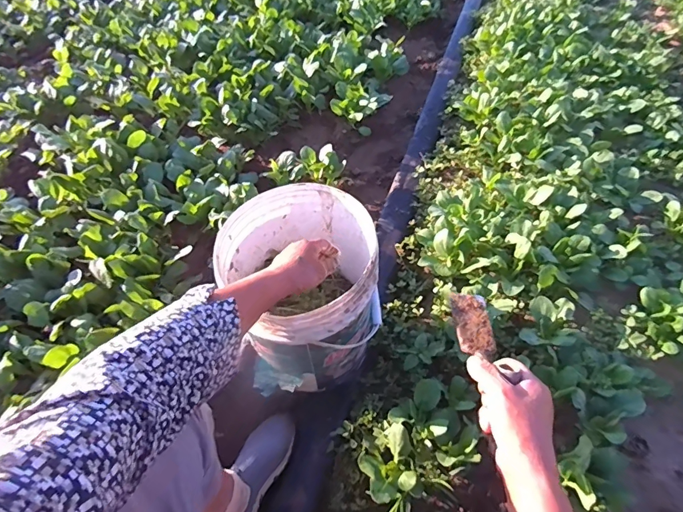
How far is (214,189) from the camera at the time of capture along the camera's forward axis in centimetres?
119.0

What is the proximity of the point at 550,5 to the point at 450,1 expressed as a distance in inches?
20.86

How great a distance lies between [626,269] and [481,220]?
0.37 metres

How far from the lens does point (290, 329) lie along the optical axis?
68.4 centimetres

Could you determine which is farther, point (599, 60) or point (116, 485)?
point (599, 60)

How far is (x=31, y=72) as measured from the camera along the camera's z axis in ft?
5.60

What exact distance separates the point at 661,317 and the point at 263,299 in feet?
3.06

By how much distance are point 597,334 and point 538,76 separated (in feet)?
3.44

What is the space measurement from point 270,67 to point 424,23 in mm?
983

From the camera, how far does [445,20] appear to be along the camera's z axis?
6.920 feet

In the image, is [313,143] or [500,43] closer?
[313,143]

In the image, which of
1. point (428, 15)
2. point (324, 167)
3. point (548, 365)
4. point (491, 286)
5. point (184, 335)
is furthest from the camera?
point (428, 15)

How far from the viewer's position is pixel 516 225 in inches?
42.84

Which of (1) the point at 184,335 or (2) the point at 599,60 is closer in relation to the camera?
(1) the point at 184,335

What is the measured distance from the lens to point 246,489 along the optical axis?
2.486 feet

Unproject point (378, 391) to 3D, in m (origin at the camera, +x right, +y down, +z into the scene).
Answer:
(0.079, 0.286, 0.898)

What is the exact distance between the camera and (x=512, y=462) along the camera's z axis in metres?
0.39

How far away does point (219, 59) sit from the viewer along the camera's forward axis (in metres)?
1.61

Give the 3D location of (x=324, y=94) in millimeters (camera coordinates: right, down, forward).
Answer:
(-62, -605, 1545)

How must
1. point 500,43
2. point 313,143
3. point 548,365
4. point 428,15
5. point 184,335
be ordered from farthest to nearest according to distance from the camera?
point 428,15
point 500,43
point 313,143
point 548,365
point 184,335

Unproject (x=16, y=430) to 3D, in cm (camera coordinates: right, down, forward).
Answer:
(-21.3, 11.4, 28.3)

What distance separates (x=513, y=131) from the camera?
1354mm

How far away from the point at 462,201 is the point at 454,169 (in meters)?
0.21
